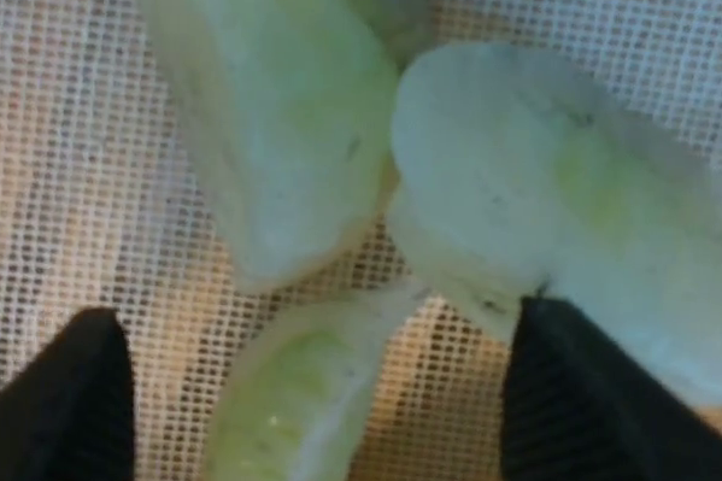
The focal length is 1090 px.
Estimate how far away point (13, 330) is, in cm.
15.6
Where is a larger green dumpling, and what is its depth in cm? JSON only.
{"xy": [610, 222], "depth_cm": 12.2}
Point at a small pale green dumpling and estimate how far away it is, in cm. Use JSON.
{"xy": [276, 418], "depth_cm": 14.3}
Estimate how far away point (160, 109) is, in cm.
14.8
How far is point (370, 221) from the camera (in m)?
0.14
